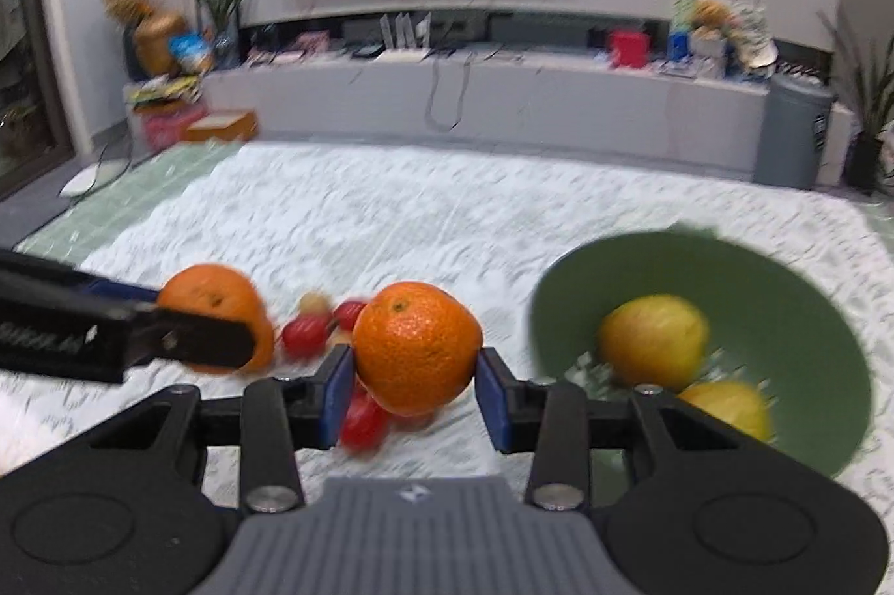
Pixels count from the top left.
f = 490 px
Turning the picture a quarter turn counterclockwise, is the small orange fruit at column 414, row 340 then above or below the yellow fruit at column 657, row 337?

below

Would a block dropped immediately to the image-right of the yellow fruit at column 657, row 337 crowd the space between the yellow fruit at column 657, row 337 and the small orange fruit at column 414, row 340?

no

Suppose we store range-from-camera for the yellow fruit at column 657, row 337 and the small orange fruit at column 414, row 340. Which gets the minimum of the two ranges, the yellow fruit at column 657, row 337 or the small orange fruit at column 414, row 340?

the small orange fruit

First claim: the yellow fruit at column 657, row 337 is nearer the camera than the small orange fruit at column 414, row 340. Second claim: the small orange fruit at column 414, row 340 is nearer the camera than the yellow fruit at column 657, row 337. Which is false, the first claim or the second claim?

the first claim

